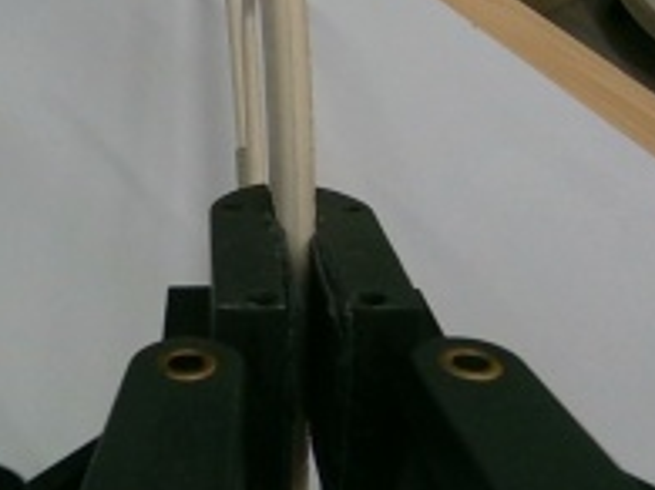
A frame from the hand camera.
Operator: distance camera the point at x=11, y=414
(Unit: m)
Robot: Approximately 0.182 m.
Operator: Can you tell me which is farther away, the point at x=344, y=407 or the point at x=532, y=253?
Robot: The point at x=532, y=253.
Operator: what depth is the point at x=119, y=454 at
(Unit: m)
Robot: Approximately 0.060 m.
